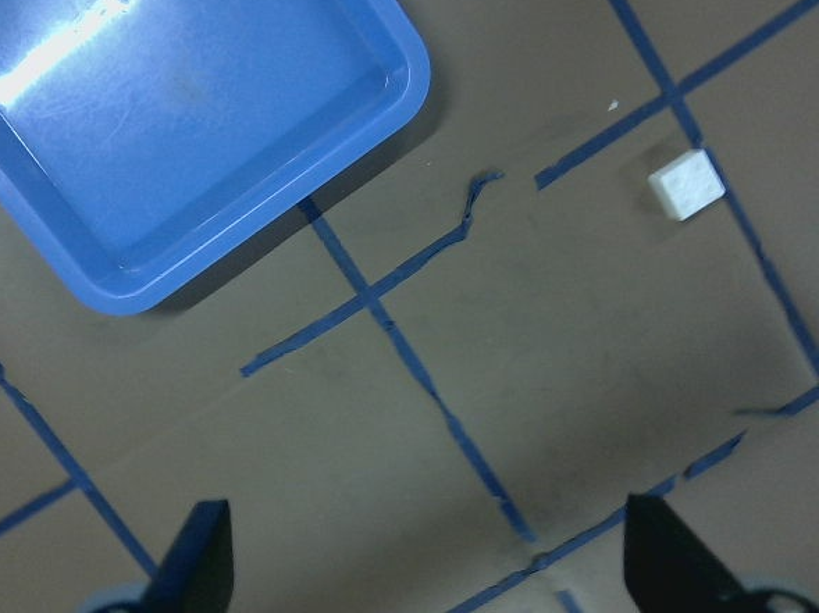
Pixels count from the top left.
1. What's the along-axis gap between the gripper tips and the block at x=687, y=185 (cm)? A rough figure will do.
27 centimetres
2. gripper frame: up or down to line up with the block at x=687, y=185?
up
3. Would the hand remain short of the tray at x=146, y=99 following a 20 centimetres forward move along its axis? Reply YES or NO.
YES
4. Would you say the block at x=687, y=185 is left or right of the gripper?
right
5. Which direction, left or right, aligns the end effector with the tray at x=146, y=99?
left
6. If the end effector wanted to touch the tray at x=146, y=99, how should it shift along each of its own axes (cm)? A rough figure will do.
left 16 centimetres, up 14 centimetres and forward 27 centimetres
